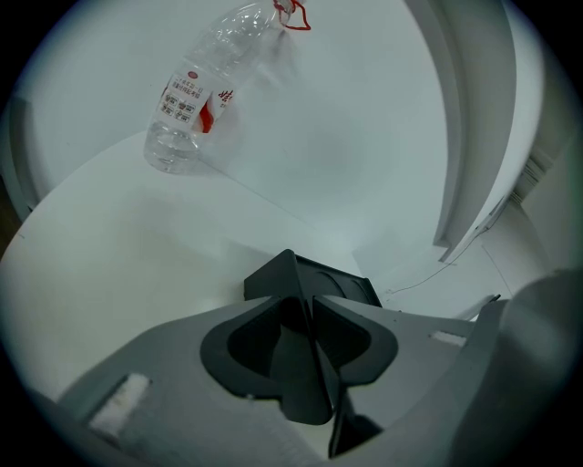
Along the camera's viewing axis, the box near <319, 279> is 14 centimeters out.
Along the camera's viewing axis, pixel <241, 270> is 16 centimeters out.
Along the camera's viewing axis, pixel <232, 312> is 7 centimeters out.
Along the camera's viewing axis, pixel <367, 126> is 22 centimeters out.
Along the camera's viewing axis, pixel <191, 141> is 16 centimeters out.
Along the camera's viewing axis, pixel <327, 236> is 48 centimeters out.
